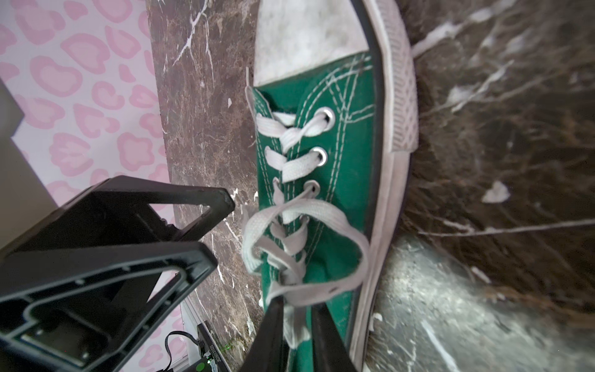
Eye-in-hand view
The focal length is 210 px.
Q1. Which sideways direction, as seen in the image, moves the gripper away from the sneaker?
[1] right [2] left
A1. [2]

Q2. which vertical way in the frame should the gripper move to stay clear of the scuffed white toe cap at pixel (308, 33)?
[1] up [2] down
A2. [2]

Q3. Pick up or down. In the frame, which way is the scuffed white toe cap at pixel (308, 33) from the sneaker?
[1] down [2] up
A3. [2]

